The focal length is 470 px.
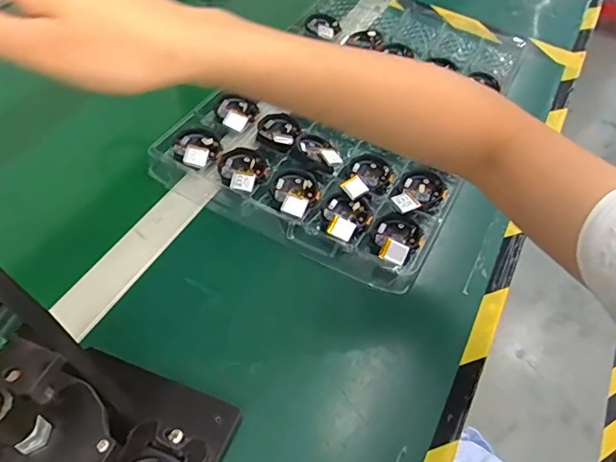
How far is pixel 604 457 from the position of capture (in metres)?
1.030

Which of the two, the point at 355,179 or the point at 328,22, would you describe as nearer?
the point at 355,179

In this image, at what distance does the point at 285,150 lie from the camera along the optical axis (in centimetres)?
50.9

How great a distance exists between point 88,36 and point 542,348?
1.268 m

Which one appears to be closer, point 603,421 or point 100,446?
point 100,446

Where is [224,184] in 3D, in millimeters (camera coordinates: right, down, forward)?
(-83, -47, 482)

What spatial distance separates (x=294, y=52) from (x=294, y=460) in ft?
0.903

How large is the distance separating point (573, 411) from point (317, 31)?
1.061m

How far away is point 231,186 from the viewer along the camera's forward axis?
478 mm

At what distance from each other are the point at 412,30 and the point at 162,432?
0.596m

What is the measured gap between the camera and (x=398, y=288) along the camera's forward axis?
429 millimetres

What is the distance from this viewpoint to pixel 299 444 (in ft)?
1.147

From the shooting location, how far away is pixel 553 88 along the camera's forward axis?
63.1 cm

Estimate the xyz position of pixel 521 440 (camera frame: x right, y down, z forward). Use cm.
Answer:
(49.5, 48.6, 106.4)

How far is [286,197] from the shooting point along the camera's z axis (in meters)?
0.465

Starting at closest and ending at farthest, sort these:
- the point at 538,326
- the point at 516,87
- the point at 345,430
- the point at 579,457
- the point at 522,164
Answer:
the point at 522,164 < the point at 345,430 < the point at 516,87 < the point at 579,457 < the point at 538,326

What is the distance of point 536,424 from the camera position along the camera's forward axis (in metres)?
1.065

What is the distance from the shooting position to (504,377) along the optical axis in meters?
1.118

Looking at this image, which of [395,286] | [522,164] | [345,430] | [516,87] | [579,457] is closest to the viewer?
[522,164]

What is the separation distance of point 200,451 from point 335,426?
9.8 cm

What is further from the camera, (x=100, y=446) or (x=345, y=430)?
(x=345, y=430)

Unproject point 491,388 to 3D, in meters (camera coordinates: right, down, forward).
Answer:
(0.435, 0.373, 1.094)

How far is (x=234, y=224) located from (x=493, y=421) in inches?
35.91
